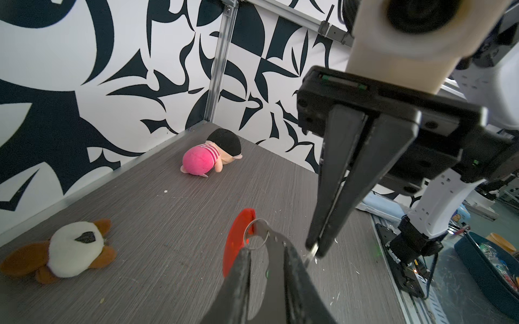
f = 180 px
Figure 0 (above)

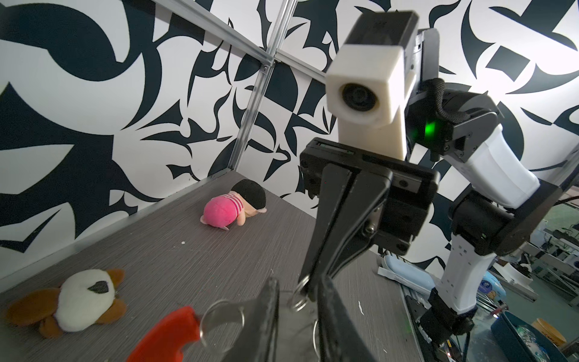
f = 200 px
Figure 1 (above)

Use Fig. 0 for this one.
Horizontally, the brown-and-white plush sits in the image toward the left.
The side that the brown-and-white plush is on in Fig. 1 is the left.
